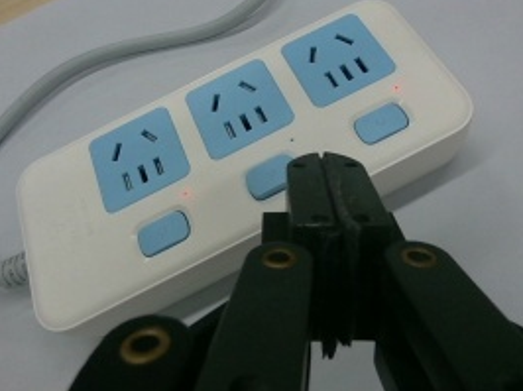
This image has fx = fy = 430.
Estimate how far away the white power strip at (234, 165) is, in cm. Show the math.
Real size: about 16.4 cm
Endpoints: (28, 270), (440, 61)
Size in pixels = sqrt((440 - 28)^2 + (270 - 61)^2) = 462 px
Depth = focal length * real size / size in pixels = 430 * 16.4 / 462 = 15.3 cm
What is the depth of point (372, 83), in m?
0.155
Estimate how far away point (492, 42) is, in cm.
19.0
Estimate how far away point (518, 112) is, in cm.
17.3
